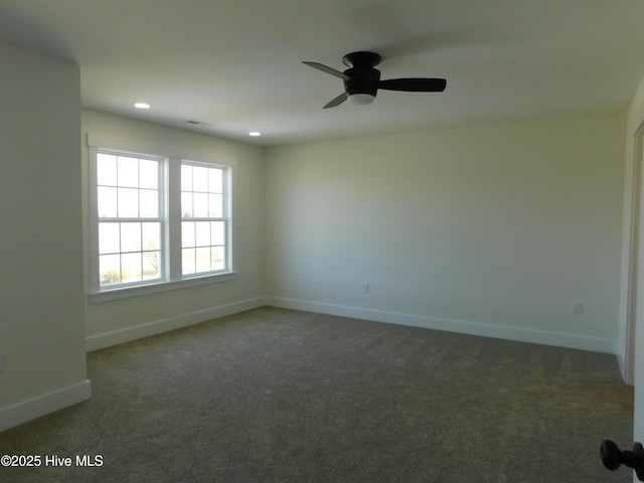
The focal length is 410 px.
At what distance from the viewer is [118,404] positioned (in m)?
3.07

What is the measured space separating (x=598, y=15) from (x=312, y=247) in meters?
4.47

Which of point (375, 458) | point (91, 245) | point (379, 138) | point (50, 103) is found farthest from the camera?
point (379, 138)

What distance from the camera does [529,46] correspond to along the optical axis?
8.57 ft

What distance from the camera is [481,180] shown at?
4.89 meters

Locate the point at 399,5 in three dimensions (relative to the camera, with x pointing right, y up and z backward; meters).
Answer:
(0.41, 1.23, -2.15)

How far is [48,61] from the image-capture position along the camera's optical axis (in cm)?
288

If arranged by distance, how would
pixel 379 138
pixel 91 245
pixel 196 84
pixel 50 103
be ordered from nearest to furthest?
pixel 50 103
pixel 196 84
pixel 91 245
pixel 379 138

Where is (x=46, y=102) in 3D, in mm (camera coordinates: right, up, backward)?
(-1932, 978, -2879)

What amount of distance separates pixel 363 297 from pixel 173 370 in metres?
2.82

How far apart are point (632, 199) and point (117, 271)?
514cm

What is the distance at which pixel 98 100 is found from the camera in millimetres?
3887

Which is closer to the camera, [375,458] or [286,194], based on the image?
[375,458]

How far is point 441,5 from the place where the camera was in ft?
7.01

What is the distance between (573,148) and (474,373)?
2.64m

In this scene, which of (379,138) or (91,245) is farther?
(379,138)

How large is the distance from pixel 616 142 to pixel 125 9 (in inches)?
179

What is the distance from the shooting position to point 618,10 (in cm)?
213

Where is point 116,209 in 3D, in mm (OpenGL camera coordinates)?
(-2263, 349, -4512)

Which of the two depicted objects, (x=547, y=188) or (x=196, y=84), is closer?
(x=196, y=84)

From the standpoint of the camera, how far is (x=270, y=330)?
5074 mm

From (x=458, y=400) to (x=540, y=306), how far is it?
2083 mm

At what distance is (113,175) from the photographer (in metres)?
4.48
